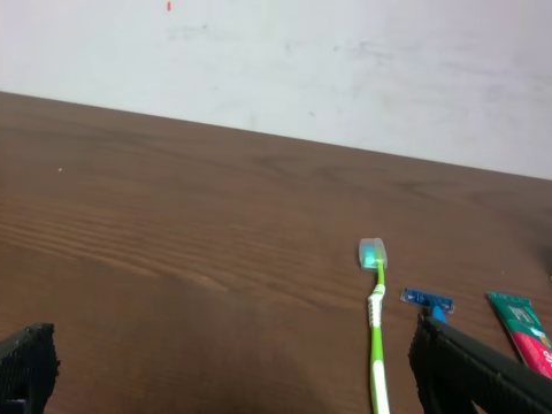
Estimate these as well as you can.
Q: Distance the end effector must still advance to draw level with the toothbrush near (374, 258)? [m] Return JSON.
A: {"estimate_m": 0.228}
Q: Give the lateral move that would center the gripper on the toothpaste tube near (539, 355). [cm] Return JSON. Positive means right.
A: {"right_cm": 23.0}
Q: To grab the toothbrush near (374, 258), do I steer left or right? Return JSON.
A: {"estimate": "right"}
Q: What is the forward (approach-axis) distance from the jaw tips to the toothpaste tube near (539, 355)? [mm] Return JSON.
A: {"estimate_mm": 126}
